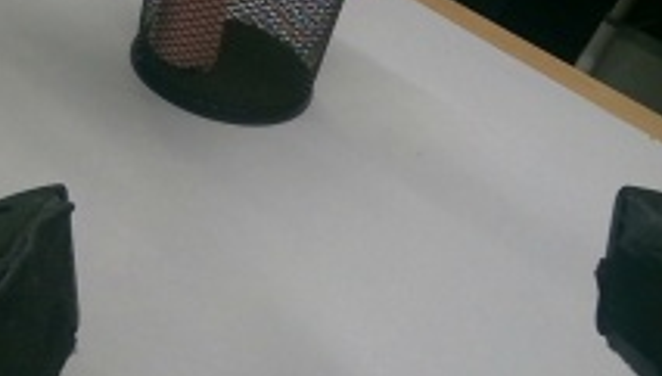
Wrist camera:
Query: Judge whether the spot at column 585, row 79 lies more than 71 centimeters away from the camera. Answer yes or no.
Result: No.
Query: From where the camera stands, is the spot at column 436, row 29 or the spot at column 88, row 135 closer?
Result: The spot at column 88, row 135.
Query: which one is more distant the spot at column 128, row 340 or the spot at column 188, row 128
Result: The spot at column 188, row 128.
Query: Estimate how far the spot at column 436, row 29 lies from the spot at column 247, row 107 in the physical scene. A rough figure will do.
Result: 20 centimeters.
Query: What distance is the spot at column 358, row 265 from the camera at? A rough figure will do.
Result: 24 centimeters.
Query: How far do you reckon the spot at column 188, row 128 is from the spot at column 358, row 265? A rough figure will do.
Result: 9 centimeters.
